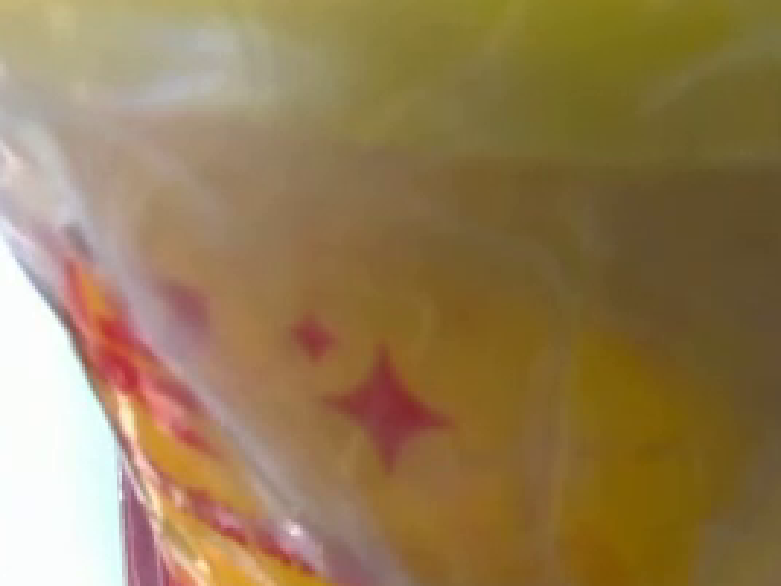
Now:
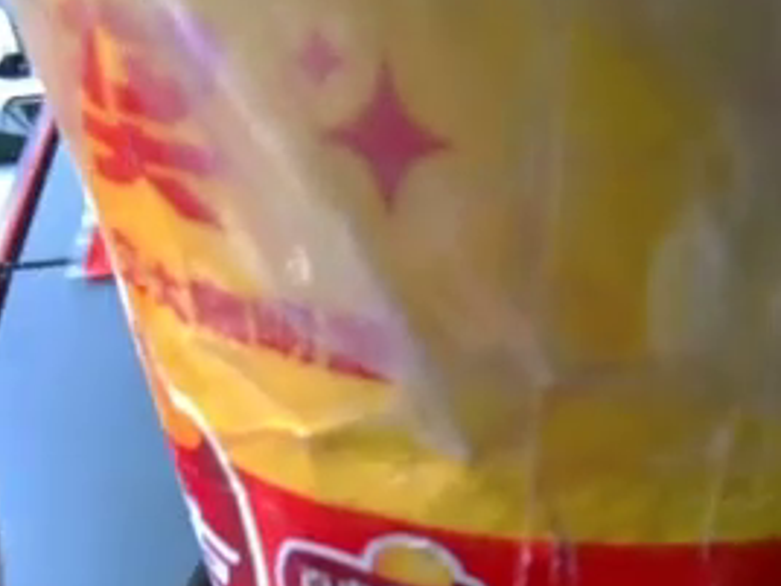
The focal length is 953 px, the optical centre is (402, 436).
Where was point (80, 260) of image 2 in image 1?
hidden
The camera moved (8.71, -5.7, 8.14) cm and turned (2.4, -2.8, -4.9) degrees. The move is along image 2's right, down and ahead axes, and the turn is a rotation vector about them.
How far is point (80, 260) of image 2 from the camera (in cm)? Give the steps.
Match in image 1: hidden, so can't triangulate
Depth ≈ 48.6 cm
